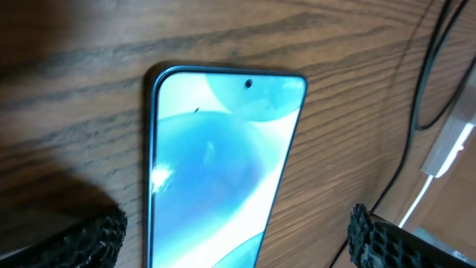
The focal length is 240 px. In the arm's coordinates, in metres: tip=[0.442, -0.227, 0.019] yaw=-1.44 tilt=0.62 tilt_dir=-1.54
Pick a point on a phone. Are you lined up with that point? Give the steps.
Phone: pixel (224, 112)
Where the gripper would land, going straight down: (209, 189)
Offset right in the picture ≈ 0.008 m
Offset up in the picture ≈ 0.036 m
Picture right, in the arm's axes = (cos(yaw), sin(yaw)) = (cos(-1.44), sin(-1.44)) = (0.130, -0.991)
Picture up, in the arm's axes = (-sin(yaw), cos(yaw)) = (0.991, 0.130)
Move = offset right × picture right + offset up × picture up = 0.008 × (0.130, -0.991) + 0.036 × (0.991, 0.130) = (0.037, -0.003) m
Goal = tip + move = (0.442, -0.227) + (0.037, -0.003) = (0.479, -0.230) m
Distance to move = √(0.037² + (-0.003)²) = 0.037 m
Lined up (within 0.02 m)? 0.037 ≥ 0.02, so no
